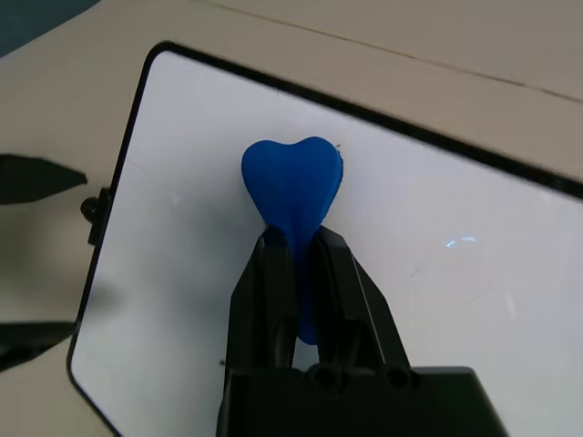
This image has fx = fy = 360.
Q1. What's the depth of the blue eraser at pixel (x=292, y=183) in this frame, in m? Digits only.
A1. 0.122

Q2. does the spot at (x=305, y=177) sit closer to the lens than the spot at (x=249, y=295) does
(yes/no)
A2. No

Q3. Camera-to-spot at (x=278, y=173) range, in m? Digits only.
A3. 0.124

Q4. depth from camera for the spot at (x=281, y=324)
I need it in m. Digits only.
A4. 0.082

